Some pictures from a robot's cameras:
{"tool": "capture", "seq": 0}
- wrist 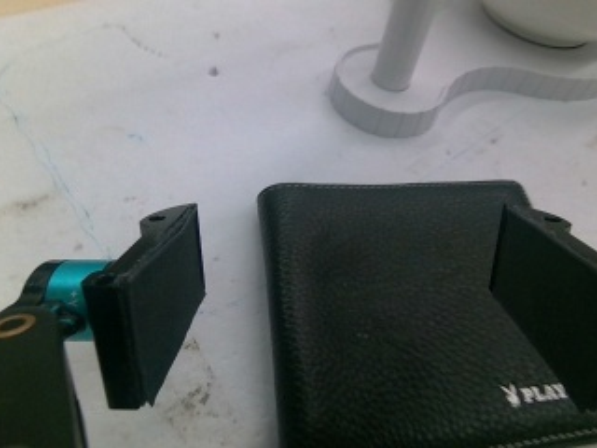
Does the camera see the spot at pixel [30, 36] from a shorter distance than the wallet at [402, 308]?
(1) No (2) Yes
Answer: 1
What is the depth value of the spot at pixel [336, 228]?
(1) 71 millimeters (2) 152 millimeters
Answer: 2
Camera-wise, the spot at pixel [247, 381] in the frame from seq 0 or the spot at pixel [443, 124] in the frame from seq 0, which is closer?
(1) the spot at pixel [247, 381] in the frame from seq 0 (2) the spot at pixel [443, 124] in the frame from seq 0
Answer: 1
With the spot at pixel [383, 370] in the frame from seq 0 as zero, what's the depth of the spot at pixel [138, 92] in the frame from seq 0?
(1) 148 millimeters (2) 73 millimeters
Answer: 2
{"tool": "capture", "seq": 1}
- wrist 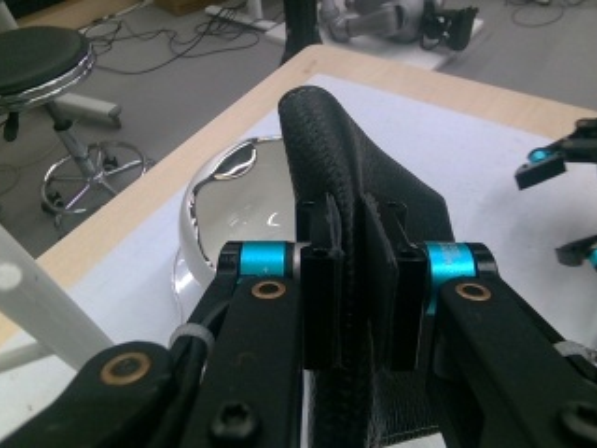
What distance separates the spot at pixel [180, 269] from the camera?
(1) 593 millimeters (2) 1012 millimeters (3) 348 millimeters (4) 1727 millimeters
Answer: 3
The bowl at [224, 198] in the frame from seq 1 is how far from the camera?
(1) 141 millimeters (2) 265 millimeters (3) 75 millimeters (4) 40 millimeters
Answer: 2
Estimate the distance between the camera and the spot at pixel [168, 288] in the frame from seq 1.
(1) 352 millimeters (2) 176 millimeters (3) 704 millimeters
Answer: 1
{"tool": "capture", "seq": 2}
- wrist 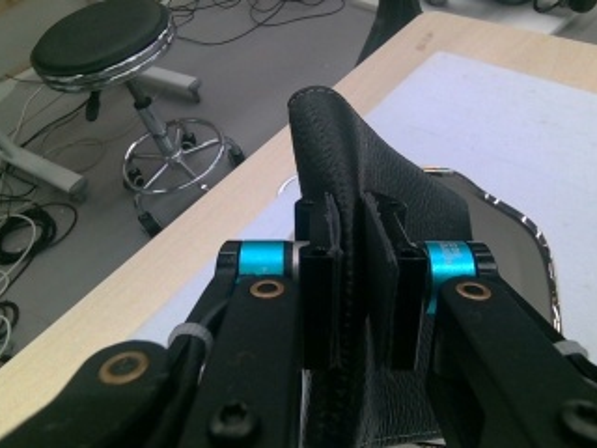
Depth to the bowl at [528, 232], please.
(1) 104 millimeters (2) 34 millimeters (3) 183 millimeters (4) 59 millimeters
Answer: 3
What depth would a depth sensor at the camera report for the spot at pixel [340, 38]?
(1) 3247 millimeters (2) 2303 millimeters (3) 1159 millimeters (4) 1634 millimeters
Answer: 4
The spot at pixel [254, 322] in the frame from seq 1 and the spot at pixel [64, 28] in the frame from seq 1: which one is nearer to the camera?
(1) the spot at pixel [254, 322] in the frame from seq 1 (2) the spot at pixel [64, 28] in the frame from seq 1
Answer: 1
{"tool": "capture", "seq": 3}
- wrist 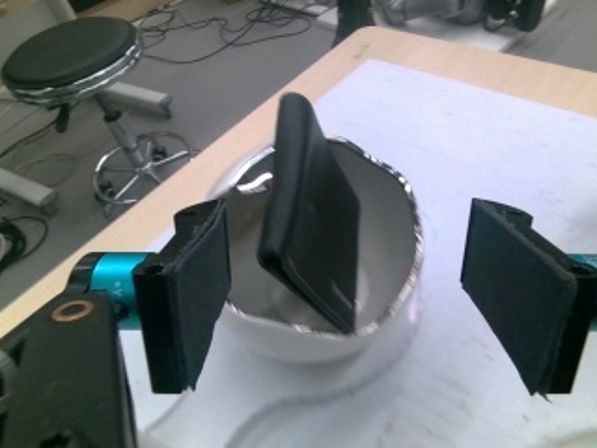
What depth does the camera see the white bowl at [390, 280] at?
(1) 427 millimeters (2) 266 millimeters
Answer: 2
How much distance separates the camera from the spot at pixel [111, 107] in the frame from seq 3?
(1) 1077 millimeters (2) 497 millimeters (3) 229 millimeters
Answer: 1
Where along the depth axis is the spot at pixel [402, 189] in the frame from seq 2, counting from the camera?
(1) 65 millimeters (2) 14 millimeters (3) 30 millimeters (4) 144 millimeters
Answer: 4
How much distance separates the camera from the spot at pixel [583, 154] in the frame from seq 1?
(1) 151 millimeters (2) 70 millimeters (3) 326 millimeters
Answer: 3
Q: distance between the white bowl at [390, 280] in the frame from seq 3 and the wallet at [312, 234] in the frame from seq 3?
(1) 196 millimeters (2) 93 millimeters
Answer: 2
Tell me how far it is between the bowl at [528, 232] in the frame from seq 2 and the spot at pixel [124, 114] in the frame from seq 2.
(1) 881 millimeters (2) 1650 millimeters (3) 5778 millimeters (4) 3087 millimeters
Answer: 2
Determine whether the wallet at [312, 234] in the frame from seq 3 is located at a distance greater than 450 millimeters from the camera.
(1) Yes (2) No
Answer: 2
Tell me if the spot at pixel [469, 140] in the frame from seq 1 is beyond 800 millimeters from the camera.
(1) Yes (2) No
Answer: 2
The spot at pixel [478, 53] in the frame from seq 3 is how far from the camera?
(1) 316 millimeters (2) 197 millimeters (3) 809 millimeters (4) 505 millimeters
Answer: 4
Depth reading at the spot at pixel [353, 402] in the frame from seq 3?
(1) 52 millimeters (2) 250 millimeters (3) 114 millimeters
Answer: 2
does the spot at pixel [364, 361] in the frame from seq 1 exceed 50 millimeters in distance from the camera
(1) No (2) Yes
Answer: 2
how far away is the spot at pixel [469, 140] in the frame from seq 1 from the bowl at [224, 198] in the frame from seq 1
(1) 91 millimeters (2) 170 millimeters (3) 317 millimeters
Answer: 3
